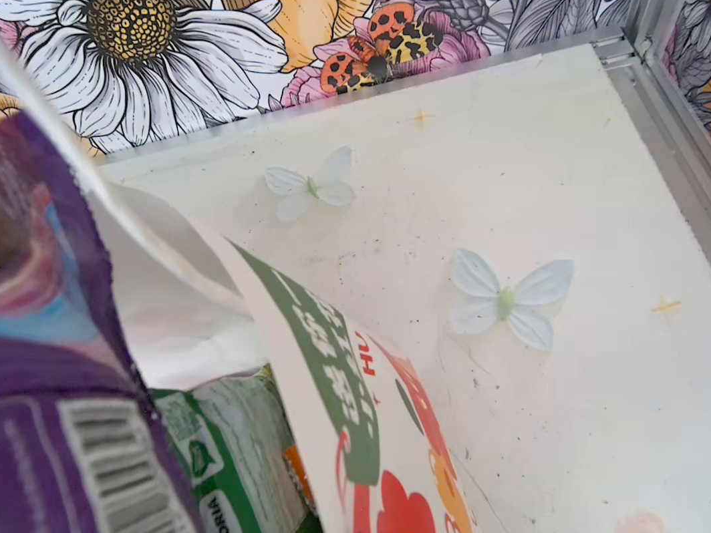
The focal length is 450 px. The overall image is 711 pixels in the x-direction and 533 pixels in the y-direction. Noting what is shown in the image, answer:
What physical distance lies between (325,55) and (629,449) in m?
0.509

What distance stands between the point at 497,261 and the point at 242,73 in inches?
15.25

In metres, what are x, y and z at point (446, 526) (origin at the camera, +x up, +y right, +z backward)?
(-0.086, 0.032, -0.153)

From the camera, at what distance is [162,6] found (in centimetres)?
51.4

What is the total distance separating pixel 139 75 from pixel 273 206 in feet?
0.783

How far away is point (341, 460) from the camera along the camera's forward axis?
0.098m

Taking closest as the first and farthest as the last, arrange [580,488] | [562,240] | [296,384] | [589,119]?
1. [296,384]
2. [580,488]
3. [562,240]
4. [589,119]

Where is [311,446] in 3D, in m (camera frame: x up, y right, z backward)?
(-0.035, -0.009, -0.091)

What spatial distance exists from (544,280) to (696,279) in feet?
0.399

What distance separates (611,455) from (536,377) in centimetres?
7.3

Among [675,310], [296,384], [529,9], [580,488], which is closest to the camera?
[296,384]

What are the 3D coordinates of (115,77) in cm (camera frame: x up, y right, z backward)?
(21.5, -29.6, -56.9)

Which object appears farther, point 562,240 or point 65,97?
point 65,97

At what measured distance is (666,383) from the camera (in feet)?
1.140

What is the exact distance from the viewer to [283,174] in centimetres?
53.9

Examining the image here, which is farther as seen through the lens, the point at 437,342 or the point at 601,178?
the point at 601,178

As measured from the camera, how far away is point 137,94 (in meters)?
0.591

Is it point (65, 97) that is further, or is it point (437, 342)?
point (65, 97)

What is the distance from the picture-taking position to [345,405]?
0.381 feet

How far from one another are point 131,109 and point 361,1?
1.058 feet

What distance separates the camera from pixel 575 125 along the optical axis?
0.500 metres

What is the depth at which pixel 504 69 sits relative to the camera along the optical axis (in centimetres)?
56.2

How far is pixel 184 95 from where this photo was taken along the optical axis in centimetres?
59.8
